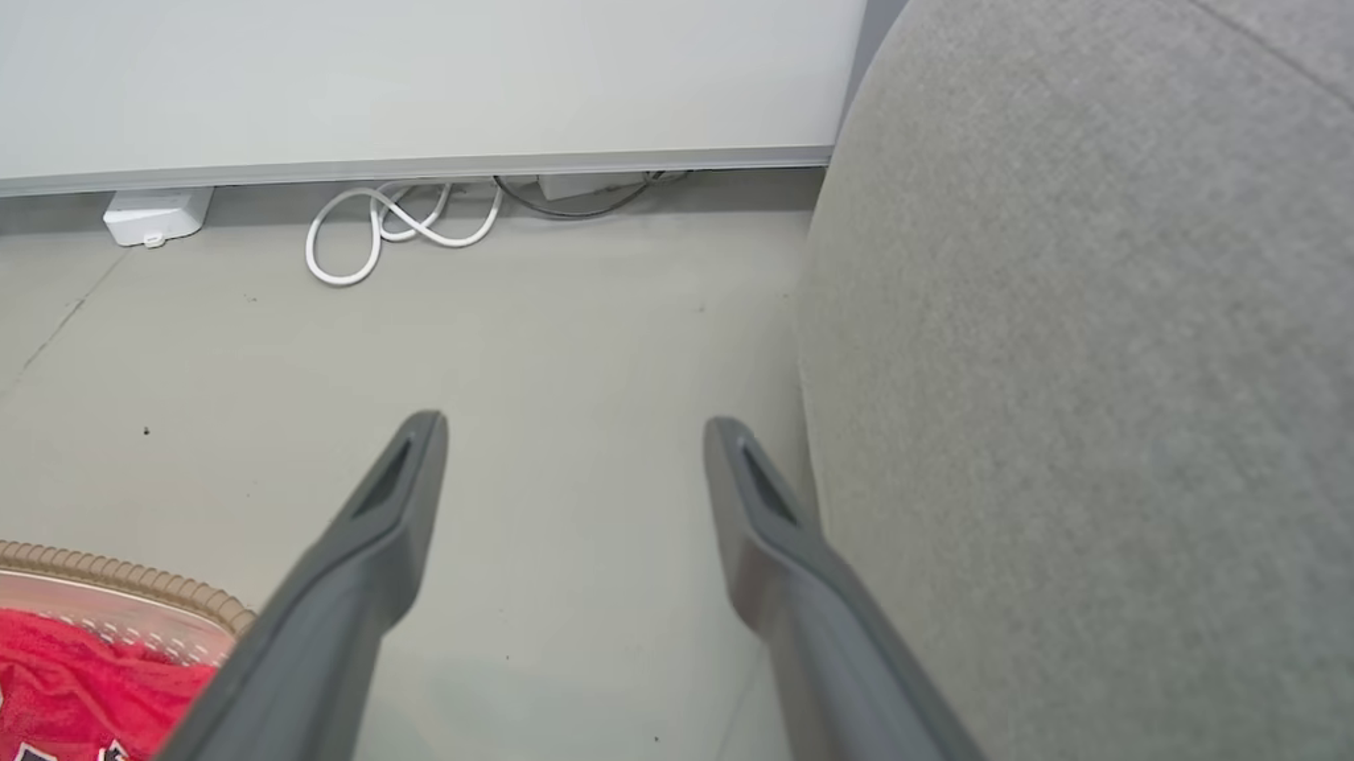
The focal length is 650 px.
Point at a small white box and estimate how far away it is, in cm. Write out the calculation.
Pixel: (156, 213)
Opposite edges: (103, 220), (205, 216)
Span in pixels = √((205 - 103)² + (220 - 216)²) = 102 px
Real span ≈ 10.2 cm
Depth = focal length × real span / span in pixels = 650 × 10.2 / 102 = 65.0 cm
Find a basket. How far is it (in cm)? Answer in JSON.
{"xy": [5, 551], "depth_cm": 26.7}
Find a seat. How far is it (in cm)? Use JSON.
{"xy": [1127, 394], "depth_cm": 12.0}
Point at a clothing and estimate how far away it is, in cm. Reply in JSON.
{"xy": [5, 723], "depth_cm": 27.6}
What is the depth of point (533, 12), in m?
0.509
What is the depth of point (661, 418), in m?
0.495
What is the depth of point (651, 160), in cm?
60.1
